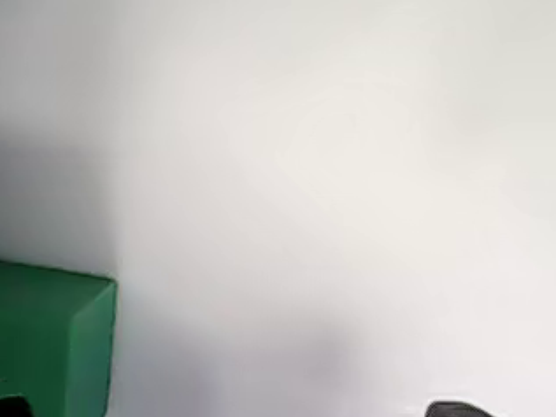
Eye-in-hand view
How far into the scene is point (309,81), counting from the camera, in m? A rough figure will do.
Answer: 0.13 m
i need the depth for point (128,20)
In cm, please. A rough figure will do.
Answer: 13 cm
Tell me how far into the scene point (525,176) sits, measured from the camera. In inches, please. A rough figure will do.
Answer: 5 in
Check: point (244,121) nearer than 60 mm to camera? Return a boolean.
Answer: false
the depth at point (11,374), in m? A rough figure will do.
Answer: 0.12 m
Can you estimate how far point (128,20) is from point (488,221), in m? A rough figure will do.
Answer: 0.06 m
